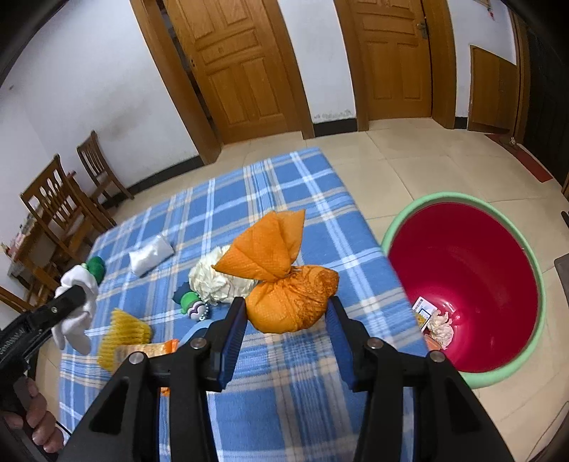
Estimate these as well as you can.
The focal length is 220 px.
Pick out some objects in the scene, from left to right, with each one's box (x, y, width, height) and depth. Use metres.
orange snack wrapper: [114, 339, 65, 57]; 0.155 m
white plastic packet: [129, 234, 45, 43]; 0.255 m
green toy: [180, 291, 20, 24]; 0.198 m
white crumpled paper: [189, 245, 68, 60]; 0.175 m
orange snack wrapper: [424, 333, 18, 18]; 0.297 m
white crumpled paper: [427, 310, 27, 39]; 0.322 m

